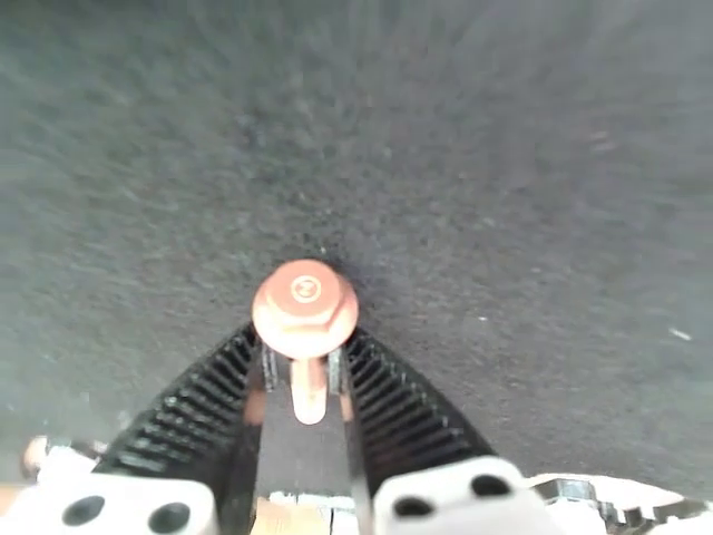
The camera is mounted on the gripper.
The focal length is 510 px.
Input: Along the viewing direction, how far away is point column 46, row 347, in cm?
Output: Estimated at 16.6 centimeters.
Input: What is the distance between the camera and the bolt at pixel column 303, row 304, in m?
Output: Maybe 0.103 meters.
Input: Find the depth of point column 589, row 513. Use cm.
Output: 16.7 centimeters.
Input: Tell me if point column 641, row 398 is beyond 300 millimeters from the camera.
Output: No.
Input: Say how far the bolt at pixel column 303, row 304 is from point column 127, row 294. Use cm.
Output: approx 6.0 centimeters
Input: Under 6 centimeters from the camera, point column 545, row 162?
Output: No.
